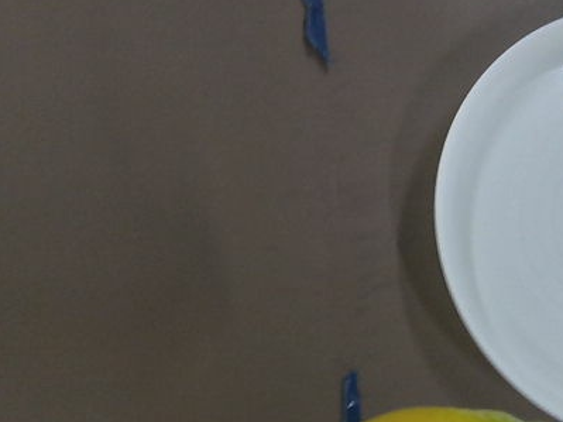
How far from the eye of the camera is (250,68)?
0.28 meters

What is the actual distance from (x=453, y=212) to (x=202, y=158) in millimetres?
107

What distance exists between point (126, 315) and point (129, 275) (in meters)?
0.02

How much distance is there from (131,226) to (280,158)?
67mm

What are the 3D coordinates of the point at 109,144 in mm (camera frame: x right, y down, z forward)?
(-71, -27, 278)

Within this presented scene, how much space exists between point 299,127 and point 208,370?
0.351 feet

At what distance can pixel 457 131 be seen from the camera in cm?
26.2

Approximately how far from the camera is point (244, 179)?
0.28 metres

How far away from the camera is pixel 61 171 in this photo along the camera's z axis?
27.7 centimetres

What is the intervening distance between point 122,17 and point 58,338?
13.5cm

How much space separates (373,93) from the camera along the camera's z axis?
282 millimetres

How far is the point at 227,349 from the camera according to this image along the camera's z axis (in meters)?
0.27

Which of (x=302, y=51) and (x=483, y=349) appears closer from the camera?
(x=483, y=349)

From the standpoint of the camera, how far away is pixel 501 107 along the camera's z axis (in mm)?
273

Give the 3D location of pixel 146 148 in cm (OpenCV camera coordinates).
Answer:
(-5.6, -2.6, 27.8)

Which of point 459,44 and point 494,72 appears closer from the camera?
point 494,72

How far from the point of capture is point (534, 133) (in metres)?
0.28

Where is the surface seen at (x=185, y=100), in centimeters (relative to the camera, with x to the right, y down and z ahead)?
(-4.0, -4.6, 28.0)

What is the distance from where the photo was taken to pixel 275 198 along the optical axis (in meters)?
0.28

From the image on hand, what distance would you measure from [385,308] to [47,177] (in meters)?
0.15
